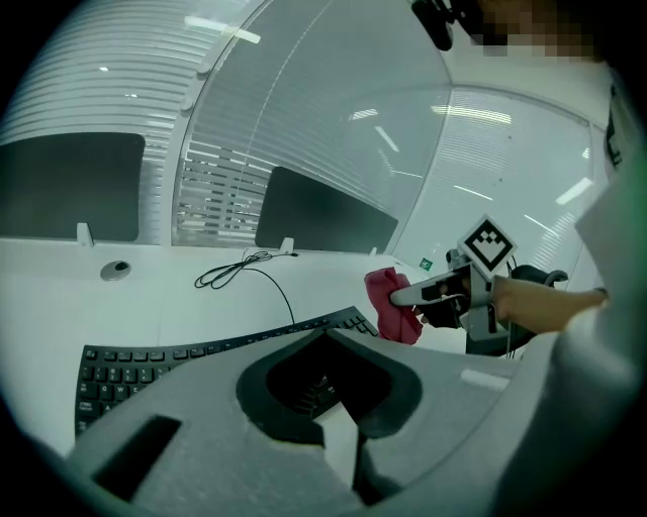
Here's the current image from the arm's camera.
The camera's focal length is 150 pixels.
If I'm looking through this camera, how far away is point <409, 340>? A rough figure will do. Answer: Roughly 8 inches from the viewpoint.
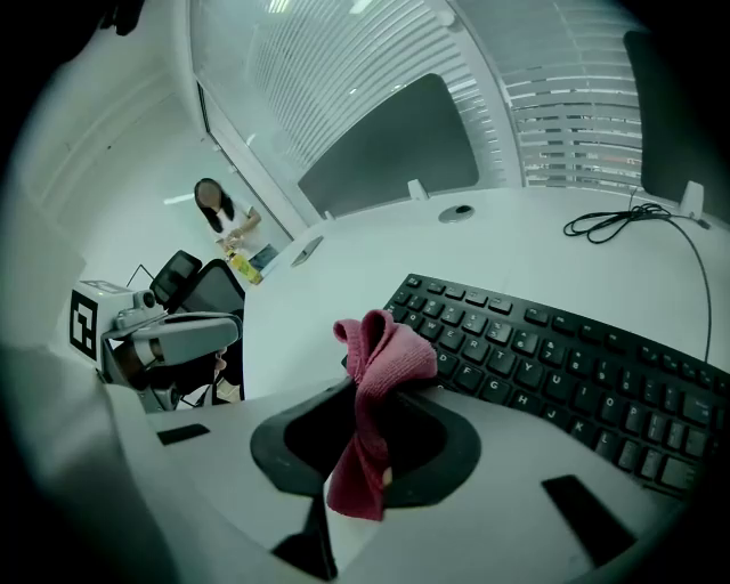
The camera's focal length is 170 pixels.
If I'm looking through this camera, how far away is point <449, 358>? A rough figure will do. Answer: Roughly 4 inches from the viewpoint.
